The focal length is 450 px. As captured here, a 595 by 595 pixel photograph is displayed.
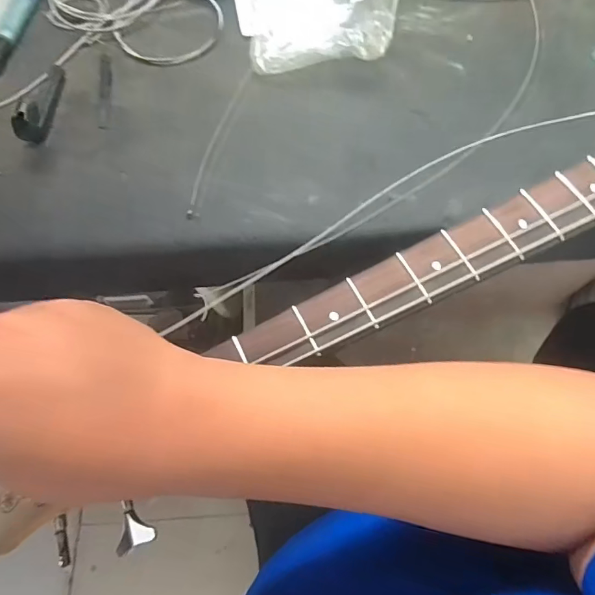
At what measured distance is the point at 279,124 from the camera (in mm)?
442

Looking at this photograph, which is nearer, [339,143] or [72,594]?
[339,143]

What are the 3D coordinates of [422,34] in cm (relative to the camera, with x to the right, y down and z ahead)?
(13.6, -27.6, 48.6)

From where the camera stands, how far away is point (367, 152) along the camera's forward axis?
0.414m

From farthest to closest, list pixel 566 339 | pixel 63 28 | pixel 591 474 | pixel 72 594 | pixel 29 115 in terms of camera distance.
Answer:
pixel 72 594 > pixel 566 339 > pixel 63 28 > pixel 29 115 > pixel 591 474

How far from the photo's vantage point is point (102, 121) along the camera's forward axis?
46.2 centimetres

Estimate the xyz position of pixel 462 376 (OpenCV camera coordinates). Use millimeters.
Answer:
(83, 40, 217)

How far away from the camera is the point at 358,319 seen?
11.98 inches

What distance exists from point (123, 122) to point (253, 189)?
15.3 cm

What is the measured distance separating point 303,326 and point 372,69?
0.990 feet

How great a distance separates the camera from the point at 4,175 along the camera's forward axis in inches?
17.41

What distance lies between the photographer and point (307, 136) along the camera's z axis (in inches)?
16.97

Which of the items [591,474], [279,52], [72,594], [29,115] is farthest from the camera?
[72,594]

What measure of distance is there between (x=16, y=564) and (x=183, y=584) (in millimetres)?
371

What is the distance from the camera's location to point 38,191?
424 millimetres

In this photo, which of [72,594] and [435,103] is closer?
[435,103]

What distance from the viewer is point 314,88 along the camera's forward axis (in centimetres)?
46.0

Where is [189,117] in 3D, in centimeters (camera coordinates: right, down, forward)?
(-9.8, -16.8, 45.1)

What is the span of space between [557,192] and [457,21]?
27.4 cm

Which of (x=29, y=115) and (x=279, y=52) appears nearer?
(x=29, y=115)

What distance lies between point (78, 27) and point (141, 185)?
0.227m

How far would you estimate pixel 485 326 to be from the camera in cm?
107.4
